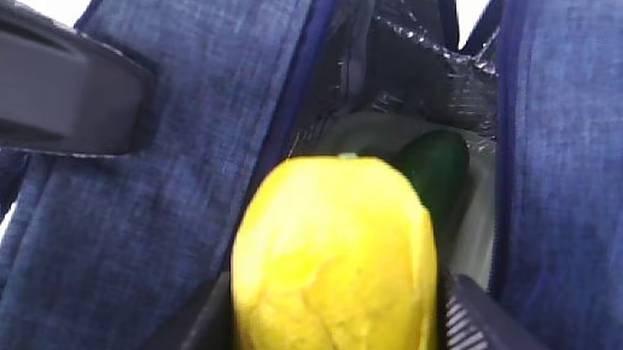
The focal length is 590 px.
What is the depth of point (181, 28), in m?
0.146
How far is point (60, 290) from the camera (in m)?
0.145
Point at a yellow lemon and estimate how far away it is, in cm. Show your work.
Location: (336, 336)
Edge pixels: (234, 332), (436, 327)
Apparent size = √((436 − 234)² + (332 − 327)²) = 202 px
Real size ≈ 3.7 cm
Distance from the camera = focal length × real size ÷ apparent size = 590 × 3.7 ÷ 202 = 10.8 cm
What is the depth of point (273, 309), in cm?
10.0
